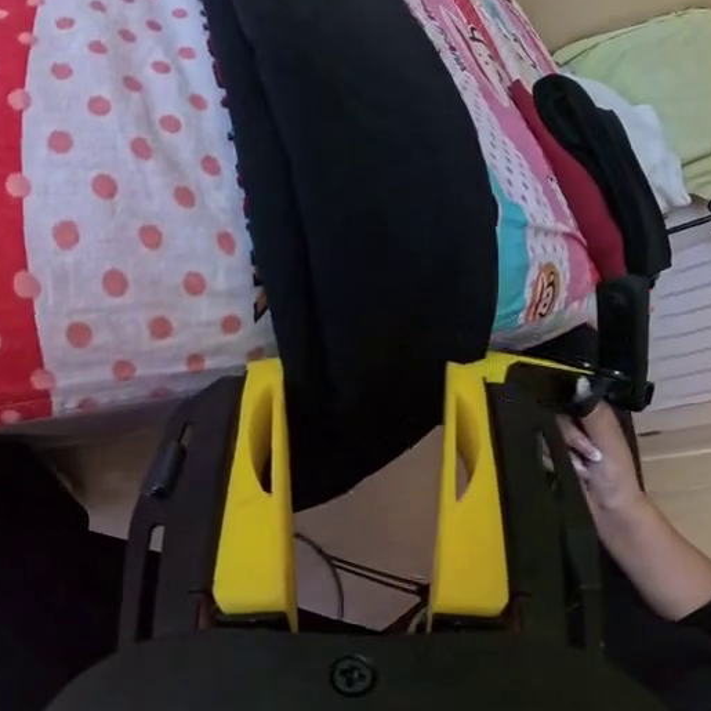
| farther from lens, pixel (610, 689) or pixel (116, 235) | pixel (116, 235) |
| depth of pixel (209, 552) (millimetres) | 67 |
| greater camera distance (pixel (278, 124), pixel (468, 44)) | pixel (468, 44) |
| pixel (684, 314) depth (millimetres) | 1793 |
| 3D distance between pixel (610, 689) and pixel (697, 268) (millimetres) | 2602 |
